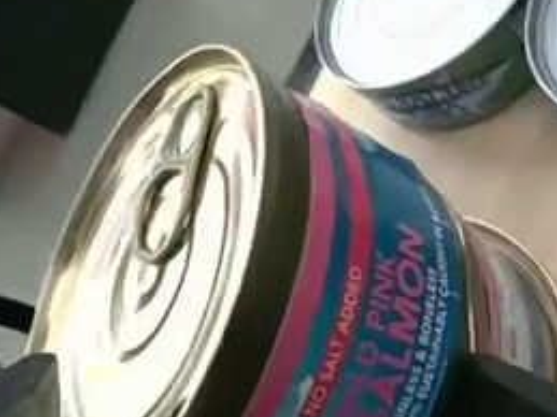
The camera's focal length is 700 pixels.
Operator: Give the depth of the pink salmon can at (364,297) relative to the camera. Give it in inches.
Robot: About 4.0 inches.
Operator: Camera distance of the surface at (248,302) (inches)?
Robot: About 3.7 inches.
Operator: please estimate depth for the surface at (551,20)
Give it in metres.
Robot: About 0.206 metres.
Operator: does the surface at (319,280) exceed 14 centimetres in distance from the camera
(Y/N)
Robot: N.
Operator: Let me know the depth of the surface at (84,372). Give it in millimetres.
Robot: About 124 millimetres.
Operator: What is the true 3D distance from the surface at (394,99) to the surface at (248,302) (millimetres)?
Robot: About 161 millimetres.
